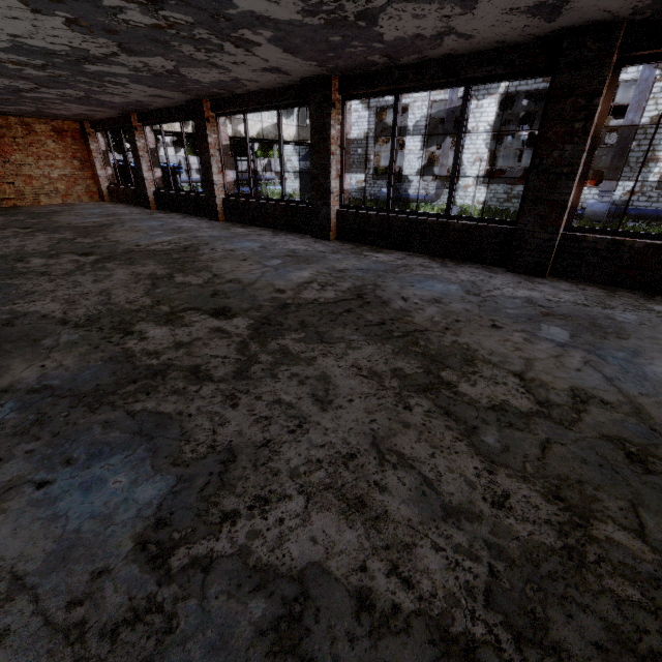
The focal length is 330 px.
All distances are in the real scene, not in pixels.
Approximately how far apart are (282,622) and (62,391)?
7.92 ft

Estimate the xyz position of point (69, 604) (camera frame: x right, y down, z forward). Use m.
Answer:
(-1.06, 1.11, 1.35)

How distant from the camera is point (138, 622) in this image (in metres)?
1.30

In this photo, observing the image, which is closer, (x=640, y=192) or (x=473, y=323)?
(x=473, y=323)

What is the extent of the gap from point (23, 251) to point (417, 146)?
25.1 meters

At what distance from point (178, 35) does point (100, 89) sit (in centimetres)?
515

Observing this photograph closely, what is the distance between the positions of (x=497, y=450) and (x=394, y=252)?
5.34m

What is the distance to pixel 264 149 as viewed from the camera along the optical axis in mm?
53938

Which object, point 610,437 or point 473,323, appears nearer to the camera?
point 610,437

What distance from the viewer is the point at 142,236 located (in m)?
8.19

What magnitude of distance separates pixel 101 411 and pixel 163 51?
230 inches

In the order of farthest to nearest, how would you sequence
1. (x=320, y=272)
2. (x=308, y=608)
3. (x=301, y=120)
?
(x=301, y=120), (x=320, y=272), (x=308, y=608)

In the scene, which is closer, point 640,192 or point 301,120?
point 640,192

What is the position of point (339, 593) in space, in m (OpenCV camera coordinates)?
(0.04, 1.10, 1.39)

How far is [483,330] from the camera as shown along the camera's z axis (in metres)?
3.65

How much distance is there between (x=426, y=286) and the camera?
499cm

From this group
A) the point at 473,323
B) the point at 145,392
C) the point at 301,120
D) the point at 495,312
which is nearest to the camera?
the point at 145,392

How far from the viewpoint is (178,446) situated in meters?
2.11

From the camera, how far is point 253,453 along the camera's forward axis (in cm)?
206

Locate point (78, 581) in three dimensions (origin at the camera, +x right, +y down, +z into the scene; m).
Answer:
(-1.09, 1.08, 1.42)

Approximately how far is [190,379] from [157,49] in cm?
555

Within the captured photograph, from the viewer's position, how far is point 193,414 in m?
2.38

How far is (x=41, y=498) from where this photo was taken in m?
1.78
